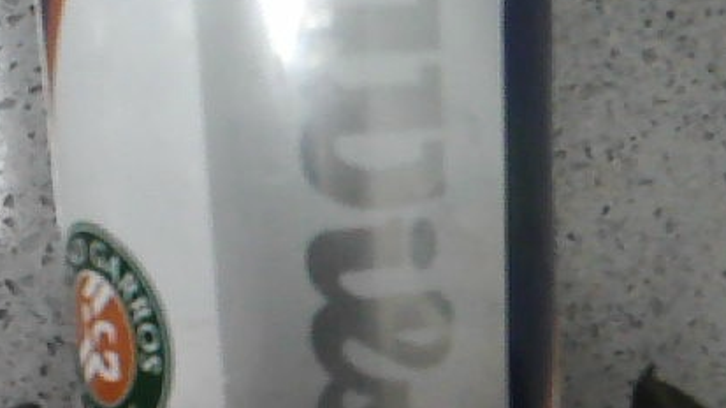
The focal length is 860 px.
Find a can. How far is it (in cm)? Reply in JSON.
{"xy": [299, 20], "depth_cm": 7.7}
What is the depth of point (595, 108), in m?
0.181
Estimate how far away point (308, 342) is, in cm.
8.2
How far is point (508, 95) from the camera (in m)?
0.085
